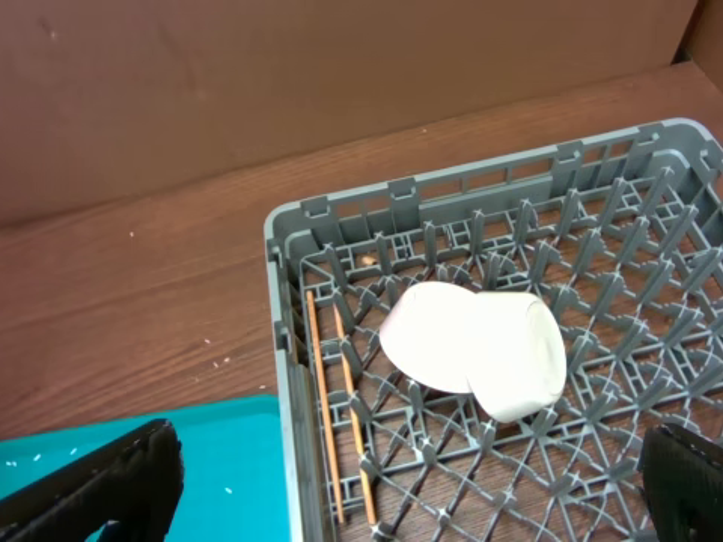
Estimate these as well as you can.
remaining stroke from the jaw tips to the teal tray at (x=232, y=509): 25.1 cm
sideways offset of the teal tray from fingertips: left: 17.1 cm
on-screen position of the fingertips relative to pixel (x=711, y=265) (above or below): below
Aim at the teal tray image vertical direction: down
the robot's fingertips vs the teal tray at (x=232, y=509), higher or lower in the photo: higher
